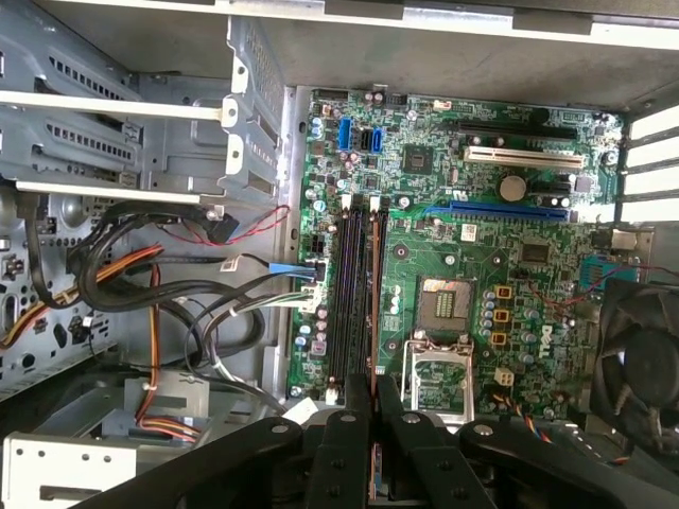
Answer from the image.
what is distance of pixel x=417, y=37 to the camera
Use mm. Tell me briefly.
Pixel x=417, y=37 is at a depth of 231 mm.
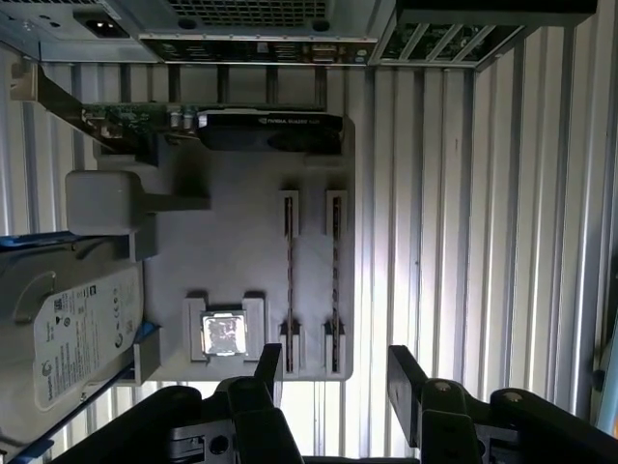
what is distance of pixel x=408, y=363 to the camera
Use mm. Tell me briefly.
Pixel x=408, y=363 is at a depth of 135 mm.
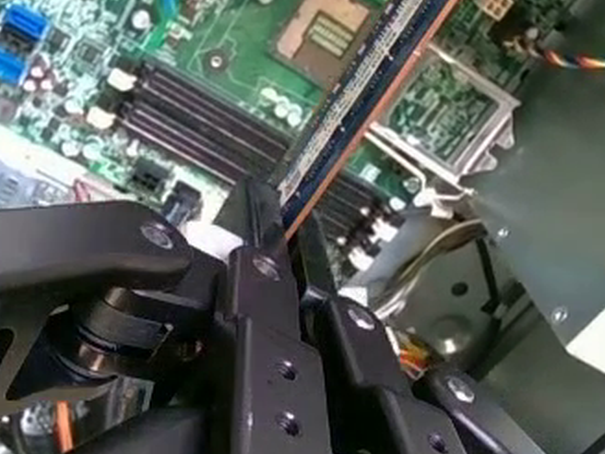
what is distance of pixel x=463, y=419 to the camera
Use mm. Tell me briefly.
Pixel x=463, y=419 is at a depth of 109 mm.
